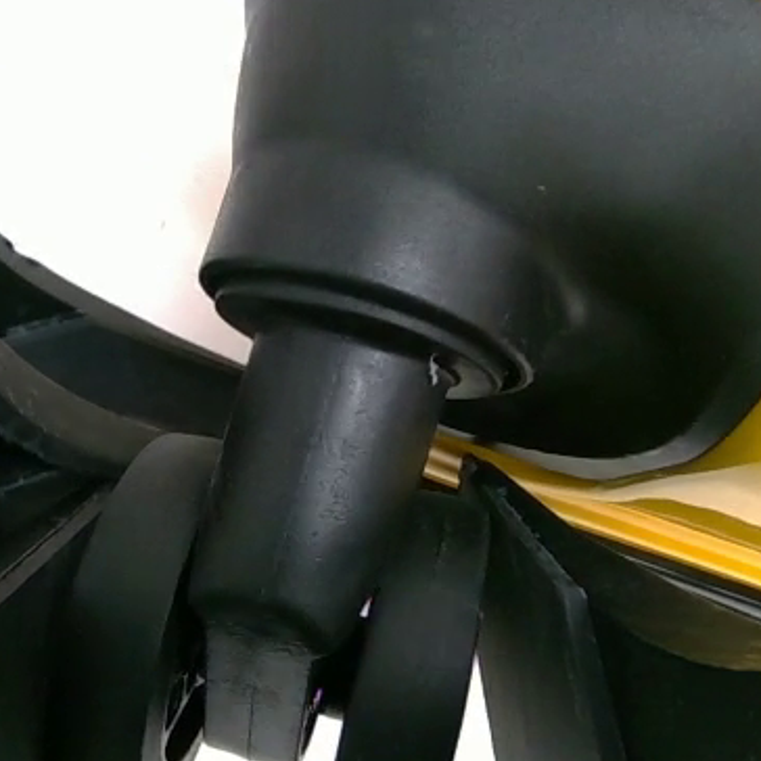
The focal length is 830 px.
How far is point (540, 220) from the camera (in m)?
0.095
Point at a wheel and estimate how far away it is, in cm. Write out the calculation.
Pixel: (126, 693)
Edge pixels: (61, 623), (197, 631)
Size in the image = √((197 - 61)² + (631 - 623)²) = 136 px
Physical size ≈ 1.7 cm
Depth = focal length · physical size / size in the image = 830 · 1.7 / 136 = 10.4 cm
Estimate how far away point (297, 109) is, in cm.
9.6
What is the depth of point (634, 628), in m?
0.075
